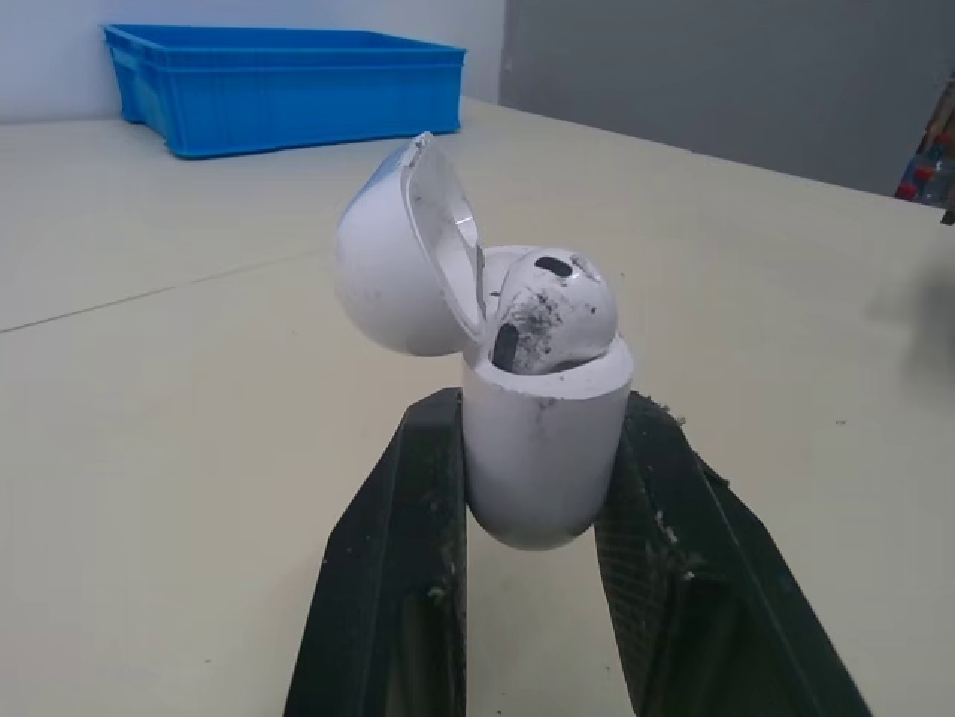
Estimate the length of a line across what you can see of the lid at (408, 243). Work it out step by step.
Physical size ≈ 2.5 cm
Endpoints: (403, 146), (414, 352)
Size in the image = √((414 - 403)² + (352 - 146)²) = 206 px
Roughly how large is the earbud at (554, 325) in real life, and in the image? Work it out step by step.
Physical size ≈ 1.4 cm
Endpoints: (554, 250), (554, 372)
Size in the image = 372 - 250 = 122 px
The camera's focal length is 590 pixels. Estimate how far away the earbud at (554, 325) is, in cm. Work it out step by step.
Distance = focal length · physical size / size in the image = 590 · 1.4 / 122 = 6.8 cm
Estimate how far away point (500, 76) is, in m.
0.888
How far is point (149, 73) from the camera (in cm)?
44.6
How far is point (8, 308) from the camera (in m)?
0.252
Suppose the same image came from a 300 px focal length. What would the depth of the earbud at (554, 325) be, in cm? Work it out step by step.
Distance = focal length · physical size / size in the image = 300 · 1.4 / 122 = 3.4 cm
